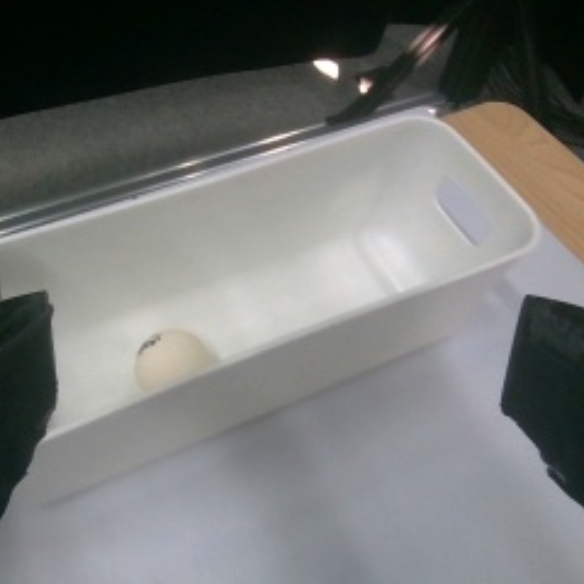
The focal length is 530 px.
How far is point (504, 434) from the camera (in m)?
0.285
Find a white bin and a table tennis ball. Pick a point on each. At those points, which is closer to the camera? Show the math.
White bin: at (322, 254), depth ≈ 34.6 cm
Table tennis ball: at (173, 356), depth ≈ 26.6 cm
Depths: 26.6 < 34.6
Closer: table tennis ball
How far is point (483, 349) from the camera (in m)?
0.312
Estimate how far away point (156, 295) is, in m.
0.314
